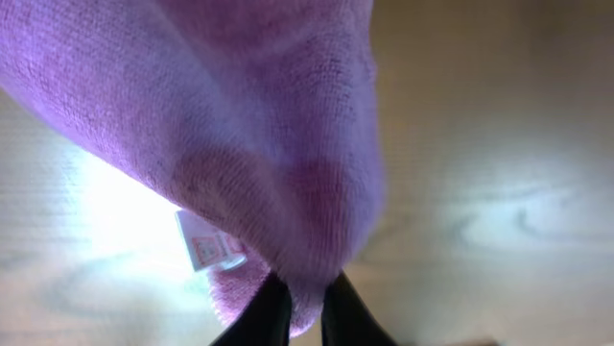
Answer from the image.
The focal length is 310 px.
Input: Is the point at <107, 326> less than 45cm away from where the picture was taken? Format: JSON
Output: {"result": true}
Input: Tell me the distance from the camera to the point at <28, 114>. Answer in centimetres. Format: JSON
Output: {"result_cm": 17.5}
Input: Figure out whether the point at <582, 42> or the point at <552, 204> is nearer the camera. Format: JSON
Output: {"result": "point at <582, 42>"}
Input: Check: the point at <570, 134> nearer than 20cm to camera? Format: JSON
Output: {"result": false}
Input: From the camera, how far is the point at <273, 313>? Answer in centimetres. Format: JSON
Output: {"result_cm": 6.3}
